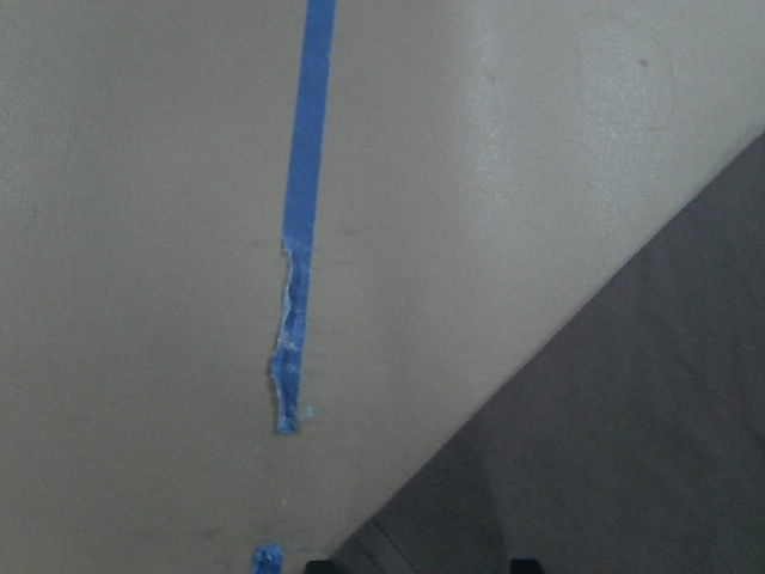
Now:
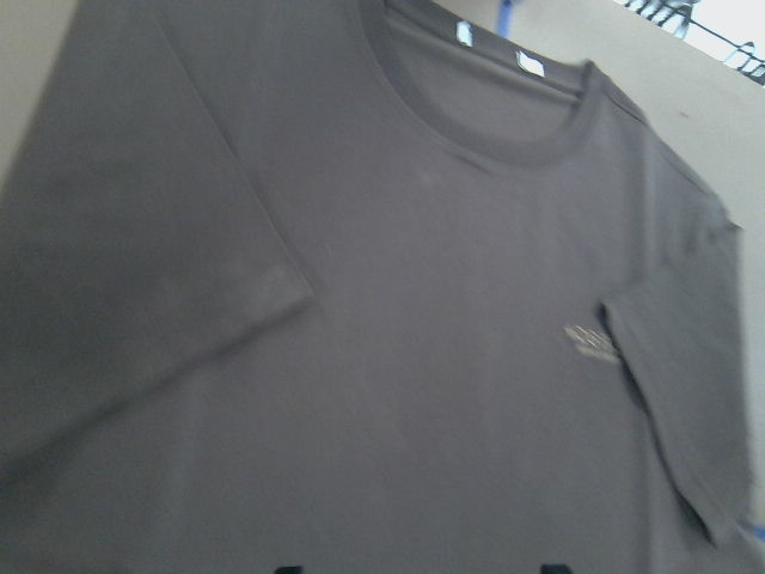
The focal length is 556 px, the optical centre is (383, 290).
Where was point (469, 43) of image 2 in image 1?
out of view
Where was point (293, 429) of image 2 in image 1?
out of view
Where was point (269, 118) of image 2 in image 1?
out of view
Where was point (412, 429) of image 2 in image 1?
out of view
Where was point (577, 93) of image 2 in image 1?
out of view
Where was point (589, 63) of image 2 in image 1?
out of view
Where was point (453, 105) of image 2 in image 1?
out of view
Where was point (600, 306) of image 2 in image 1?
out of view
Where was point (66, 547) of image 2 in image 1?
out of view
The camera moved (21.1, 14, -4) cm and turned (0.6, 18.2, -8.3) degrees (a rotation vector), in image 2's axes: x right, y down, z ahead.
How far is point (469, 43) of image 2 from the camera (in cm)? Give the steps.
Same point in image 1: out of view, so can't triangulate
Depth ~ 36.9 cm
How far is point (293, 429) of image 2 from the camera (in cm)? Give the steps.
Same point in image 1: out of view, so can't triangulate
Depth ~ 26.4 cm
